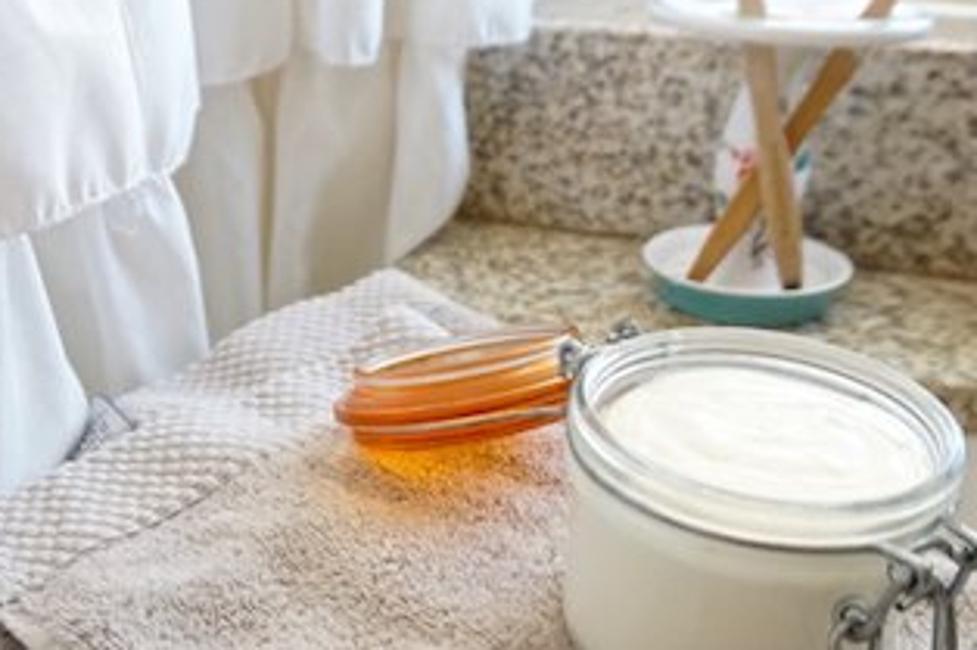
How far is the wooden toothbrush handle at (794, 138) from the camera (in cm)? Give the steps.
Opposite edges: (850, 49), (694, 280)
Real size ≈ 14.9 cm
Size in the image = √((850 − 694)² + (280 − 49)²) = 279 px
Focal length ≈ 1190 px
Distance = focal length × real size ÷ size in the image = 1190 × 14.9 ÷ 279 = 63.6 cm
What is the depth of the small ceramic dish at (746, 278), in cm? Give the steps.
Opposite edges: (640, 252), (854, 278)
Real size ≈ 12.0 cm
Size in the image = √((854 − 640)² + (278 − 252)²) = 216 px
Distance = focal length × real size ÷ size in the image = 1190 × 12.0 ÷ 216 = 66.1 cm
